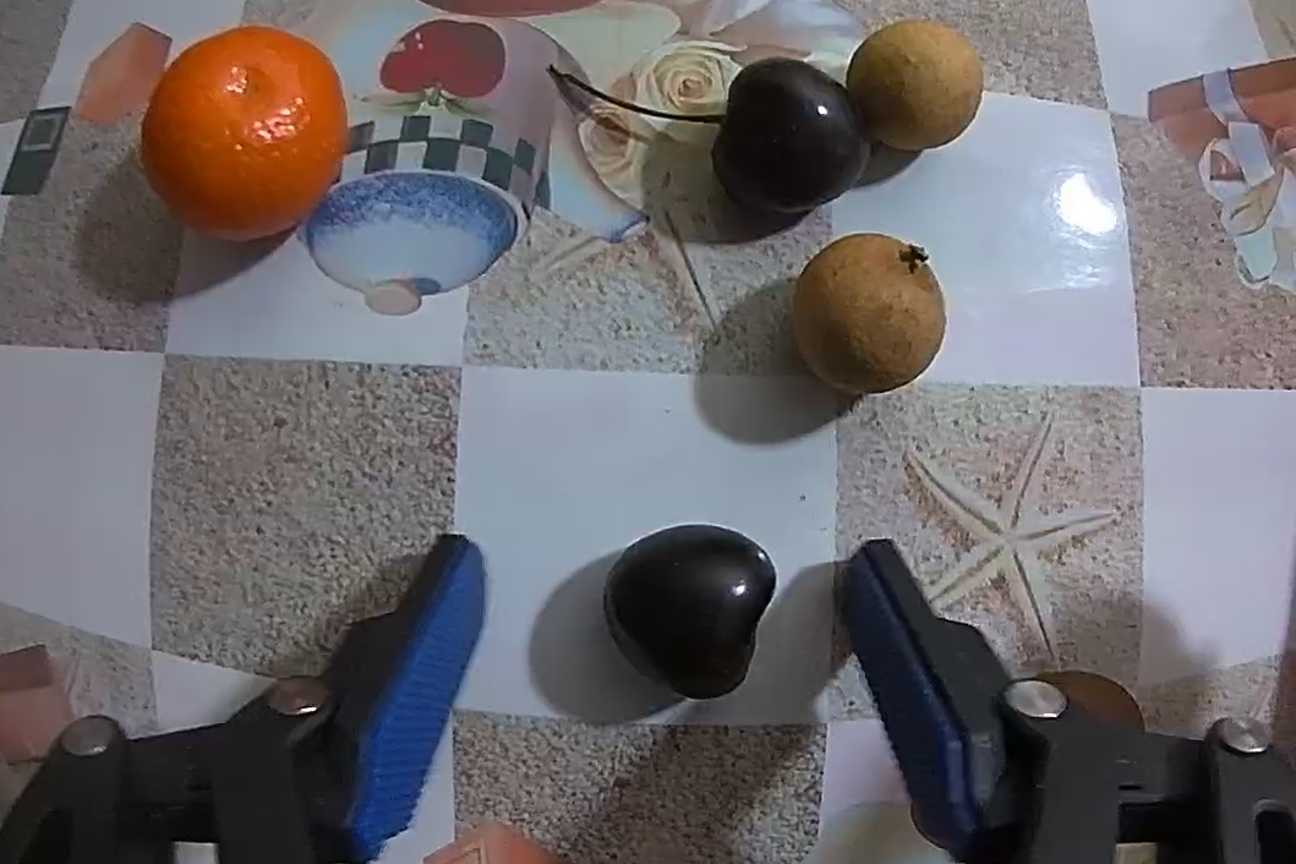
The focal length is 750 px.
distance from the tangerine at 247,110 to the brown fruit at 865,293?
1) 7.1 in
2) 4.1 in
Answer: 2
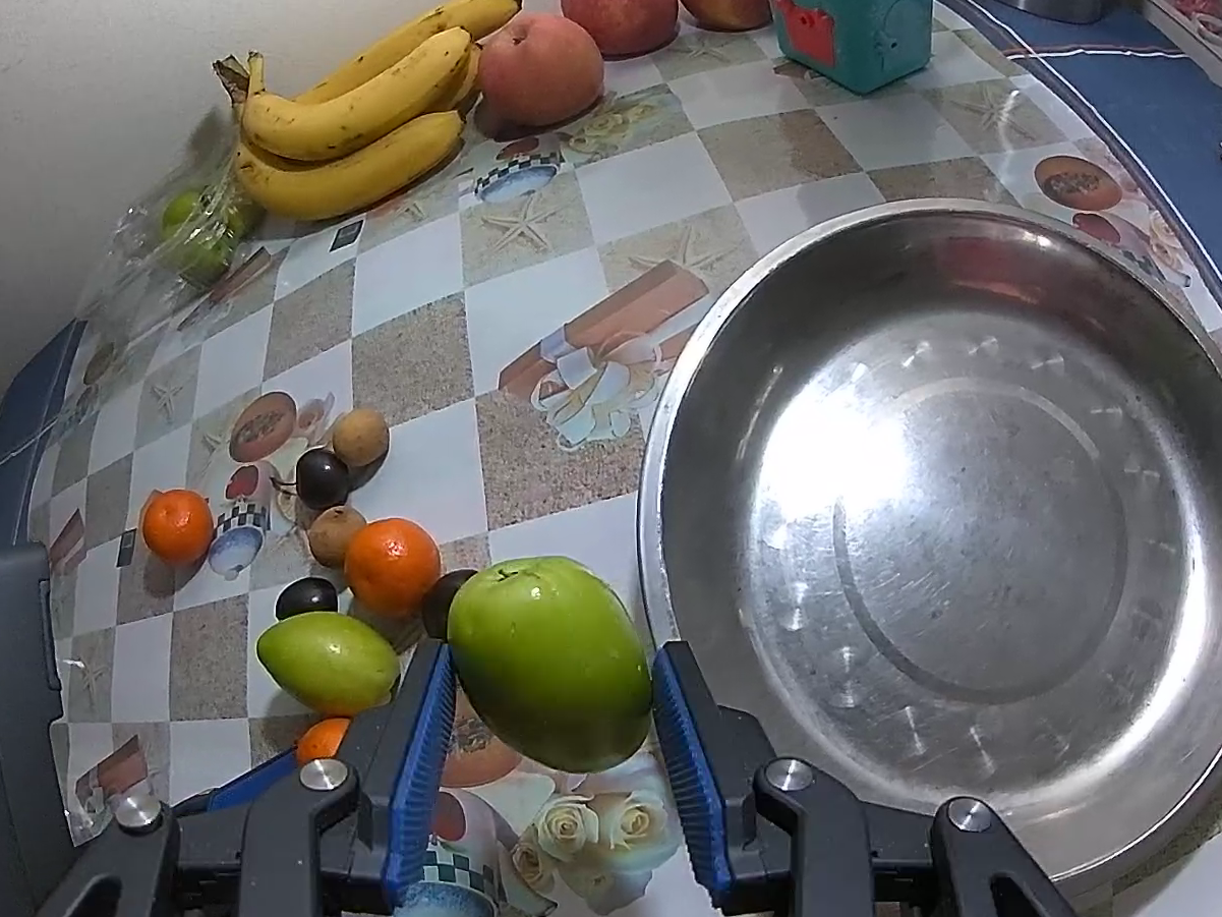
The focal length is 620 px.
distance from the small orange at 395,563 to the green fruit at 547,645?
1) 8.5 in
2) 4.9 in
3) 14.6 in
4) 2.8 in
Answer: 2
